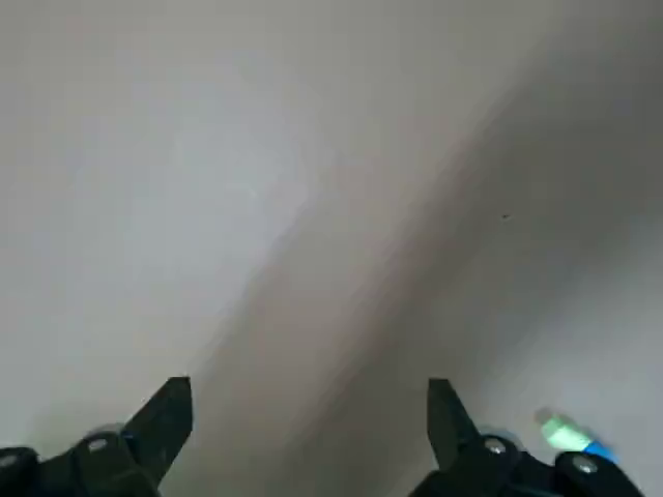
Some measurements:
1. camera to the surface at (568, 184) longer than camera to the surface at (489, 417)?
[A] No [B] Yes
[A]
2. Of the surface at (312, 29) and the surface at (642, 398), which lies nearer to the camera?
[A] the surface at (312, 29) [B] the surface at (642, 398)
[A]
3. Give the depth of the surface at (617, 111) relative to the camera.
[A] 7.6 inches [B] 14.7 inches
[B]
